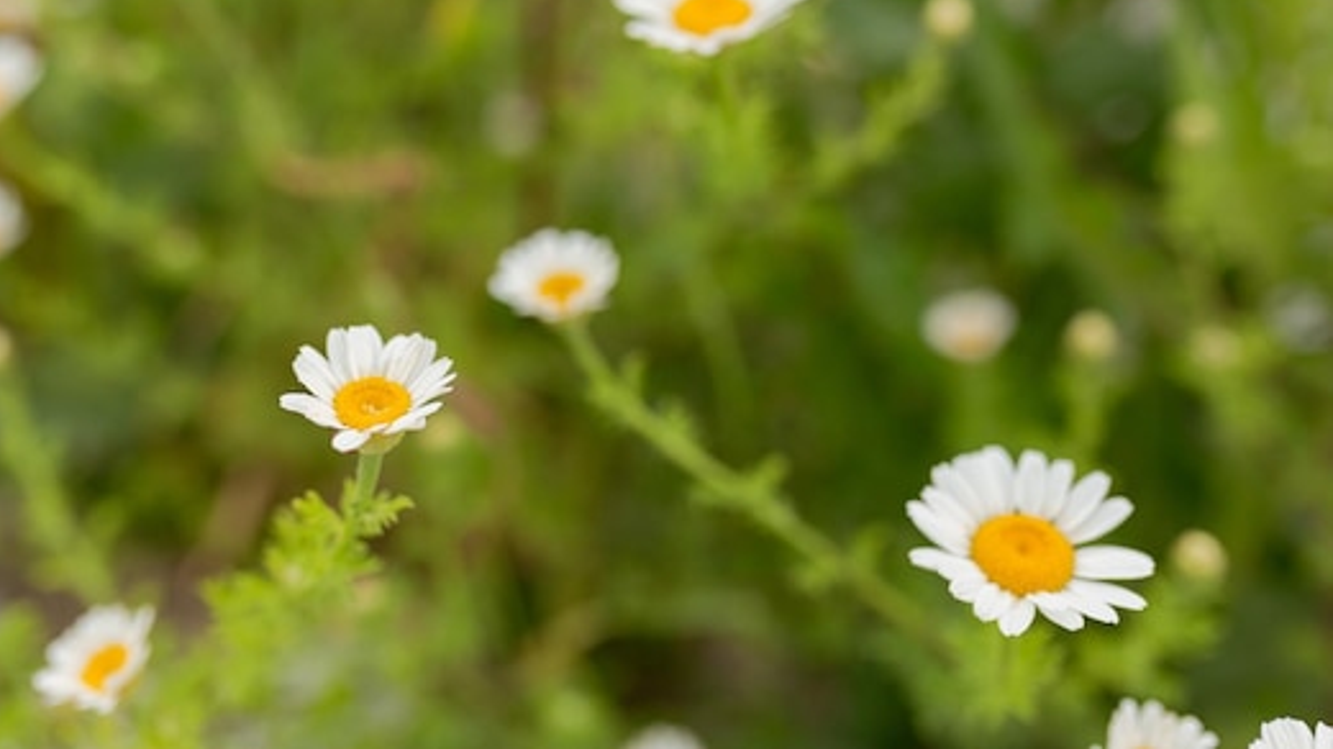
### depth check: the spot at pixel (452, 483) beyond the white daisy flower at pixel (1026, 539)?
Yes

### Measure how far the green stem at pixel (742, 491) and the yellow disc floret at pixel (1024, 555) are from each other. Give it in meters.
0.050

### What's the camera's distance to the yellow disc floret at pixel (1024, 555)? Give it in meters.
0.273

